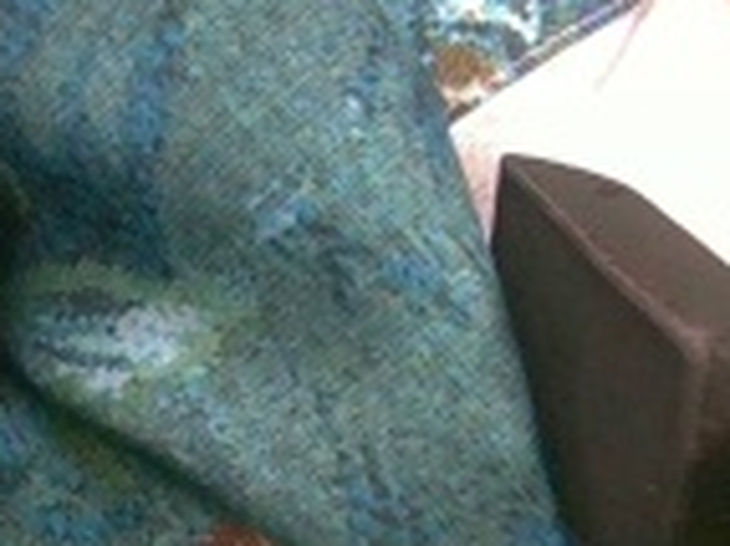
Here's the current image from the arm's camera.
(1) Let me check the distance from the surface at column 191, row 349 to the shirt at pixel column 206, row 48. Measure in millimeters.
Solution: About 24 millimeters
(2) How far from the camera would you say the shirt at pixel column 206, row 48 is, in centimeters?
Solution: About 8 centimeters
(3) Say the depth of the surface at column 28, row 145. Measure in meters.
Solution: About 0.09 meters
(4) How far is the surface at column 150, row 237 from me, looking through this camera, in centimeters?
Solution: About 9 centimeters
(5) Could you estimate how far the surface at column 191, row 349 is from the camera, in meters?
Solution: About 0.09 meters
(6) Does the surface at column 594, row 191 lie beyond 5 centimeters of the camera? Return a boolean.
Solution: True
